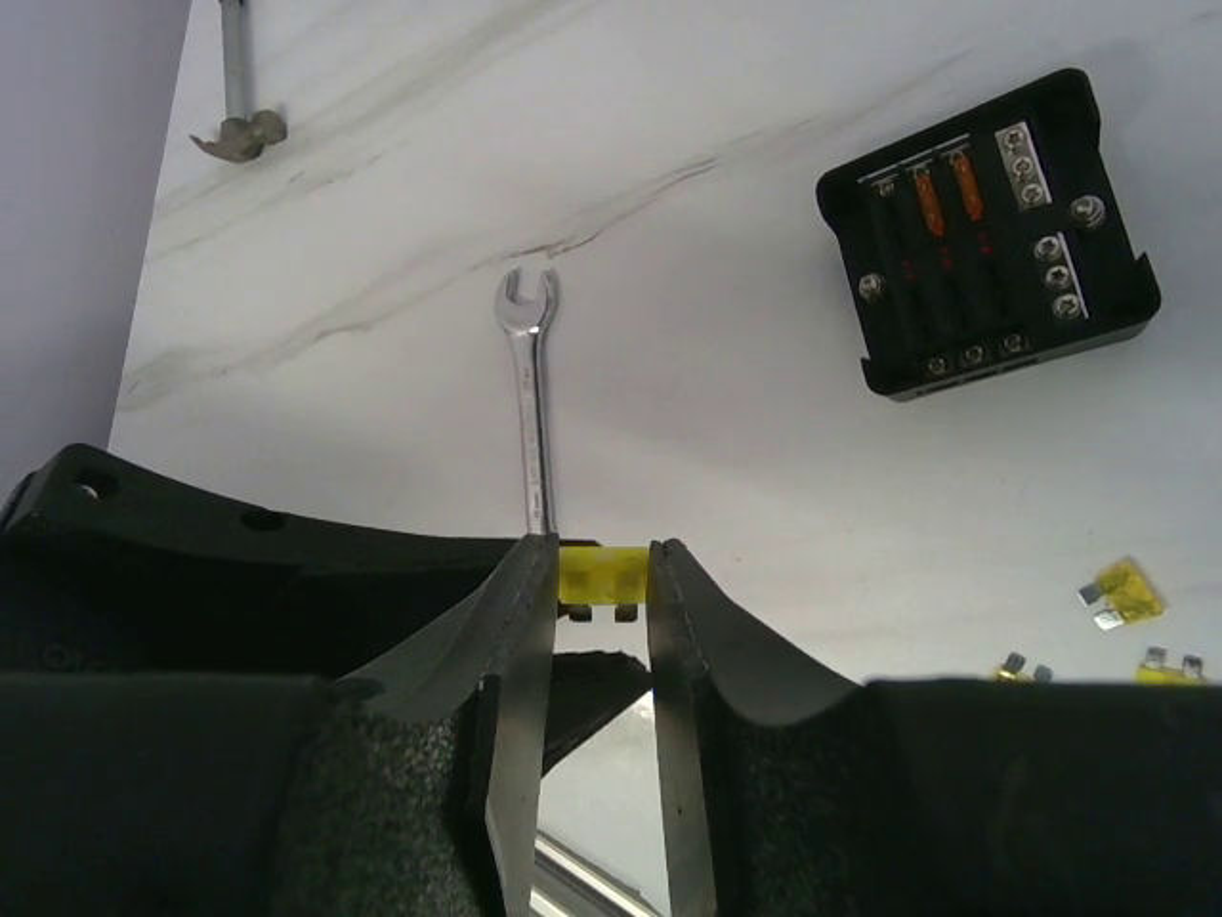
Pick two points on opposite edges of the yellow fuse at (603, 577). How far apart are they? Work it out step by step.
Real span ≈ 1.1 cm
Edges: (603, 547), (603, 604)
Span in pixels = 604 − 547 = 57 px
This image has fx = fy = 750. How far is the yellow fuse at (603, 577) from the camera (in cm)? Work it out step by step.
Depth = focal length × real span ÷ span in pixels = 750 × 1.1 ÷ 57 = 14.5 cm
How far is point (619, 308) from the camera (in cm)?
34.8
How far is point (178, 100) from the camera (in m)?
0.54
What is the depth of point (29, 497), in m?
0.14
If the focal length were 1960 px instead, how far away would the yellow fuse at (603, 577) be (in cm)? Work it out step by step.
Depth = focal length × real span ÷ span in pixels = 1960 × 1.1 ÷ 57 = 37.8 cm
